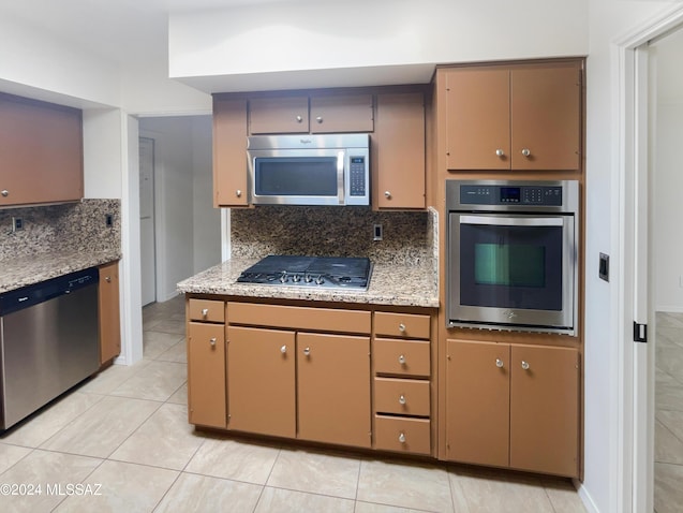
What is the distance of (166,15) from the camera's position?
219cm

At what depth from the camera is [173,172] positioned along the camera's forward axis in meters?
5.03

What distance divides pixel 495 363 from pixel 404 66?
4.95 ft

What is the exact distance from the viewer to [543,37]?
1.79m

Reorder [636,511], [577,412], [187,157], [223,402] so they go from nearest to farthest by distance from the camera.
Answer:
1. [636,511]
2. [577,412]
3. [223,402]
4. [187,157]

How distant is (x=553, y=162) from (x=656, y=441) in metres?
1.75

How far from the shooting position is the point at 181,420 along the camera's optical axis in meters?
2.53

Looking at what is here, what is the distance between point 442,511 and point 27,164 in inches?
128

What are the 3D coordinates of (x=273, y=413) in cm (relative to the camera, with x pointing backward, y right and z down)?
(-219, -37, 86)

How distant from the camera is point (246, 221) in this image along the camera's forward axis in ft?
9.28

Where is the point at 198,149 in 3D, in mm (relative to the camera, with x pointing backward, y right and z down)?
(-5397, -1926, -1441)

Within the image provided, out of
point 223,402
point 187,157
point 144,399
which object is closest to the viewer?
point 223,402

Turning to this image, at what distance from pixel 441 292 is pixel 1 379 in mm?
2514

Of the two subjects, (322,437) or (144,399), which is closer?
(322,437)

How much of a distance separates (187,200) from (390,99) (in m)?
3.88

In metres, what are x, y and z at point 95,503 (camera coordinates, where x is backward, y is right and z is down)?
(-1.84, -1.13, 1.13)

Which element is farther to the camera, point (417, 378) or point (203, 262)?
point (203, 262)

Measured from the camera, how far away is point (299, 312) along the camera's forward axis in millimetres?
2106

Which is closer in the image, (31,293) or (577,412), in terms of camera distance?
(577,412)

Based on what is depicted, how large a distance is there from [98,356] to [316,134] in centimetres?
236

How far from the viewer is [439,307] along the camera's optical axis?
1960 mm

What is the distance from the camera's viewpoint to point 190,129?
532 centimetres

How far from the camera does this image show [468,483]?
77.9 inches
